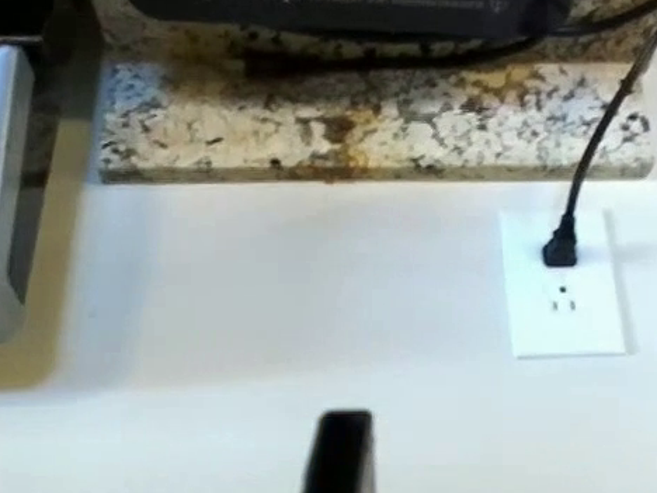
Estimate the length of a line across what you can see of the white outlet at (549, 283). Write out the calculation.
True size ≈ 8.4 cm
Edge pixels: (504, 287), (618, 278)
Apparent size = √((618 - 504)² + (287 - 278)²) = 114 px
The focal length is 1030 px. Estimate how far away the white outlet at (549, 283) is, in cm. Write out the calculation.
Depth = focal length · true size / apparent size = 1030 · 8.4 / 114 = 75.9 cm
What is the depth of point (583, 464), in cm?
67.9
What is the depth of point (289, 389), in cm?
69.1
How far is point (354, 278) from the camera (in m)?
0.734
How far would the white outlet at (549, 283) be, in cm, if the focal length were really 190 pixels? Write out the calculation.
Depth = focal length · true size / apparent size = 190 · 8.4 / 114 = 14.0 cm
